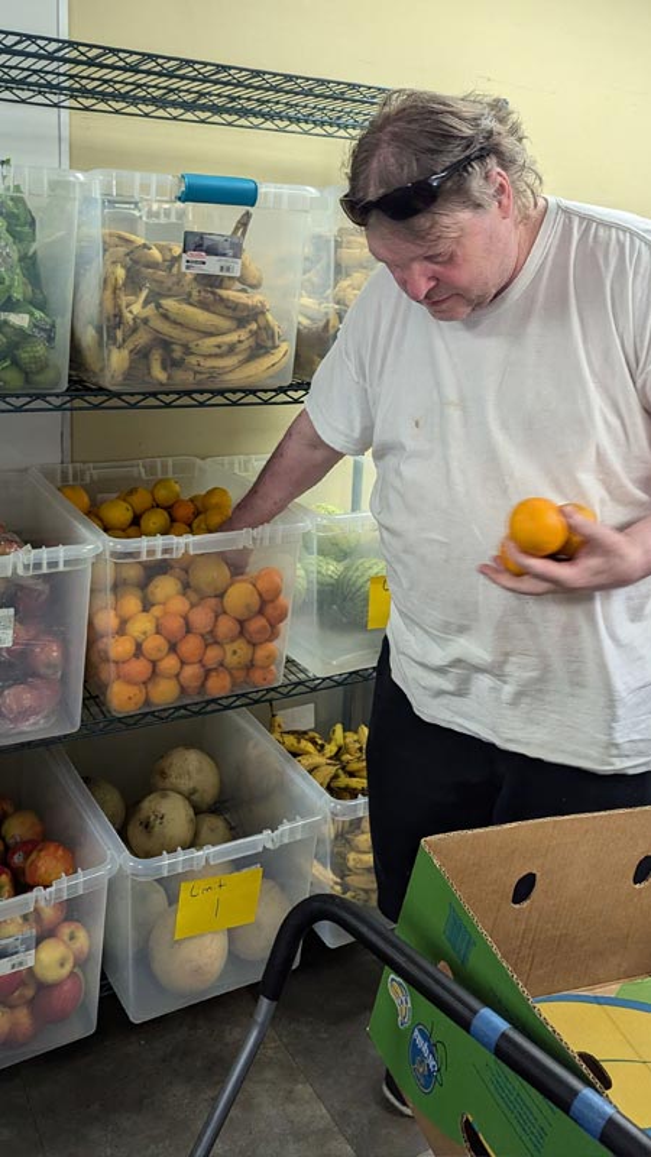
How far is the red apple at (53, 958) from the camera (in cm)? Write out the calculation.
Edge pixels: (53, 936), (53, 985)
True span: about 8.5 cm
Span in the image = 985 - 936 = 49 px
Focal length: about 1000 px
Depth = focal length * true span / span in the image = 1000 * 8.5 / 49 = 173.5 cm
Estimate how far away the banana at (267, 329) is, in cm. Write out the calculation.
Edge pixels: (268, 310), (268, 349)
True span: about 7.0 cm
Span in the image = 349 - 310 = 39 px
Depth = focal length * true span / span in the image = 1000 * 7.0 / 39 = 179.5 cm
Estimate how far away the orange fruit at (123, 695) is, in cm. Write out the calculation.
Edge pixels: (106, 697), (146, 697)
True span: about 7.0 cm
Span in the image = 146 - 106 = 40 px
Depth = focal length * true span / span in the image = 1000 * 7.0 / 40 = 175.0 cm
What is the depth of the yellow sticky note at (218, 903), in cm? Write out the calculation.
Edge pixels: (176, 911), (260, 894)
True span: about 16.2 cm
Span in the image = sqrt((260 - 176)^2 + (911 - 894)^2) = 86 px
Depth = focal length * true span / span in the image = 1000 * 16.2 / 86 = 188.4 cm
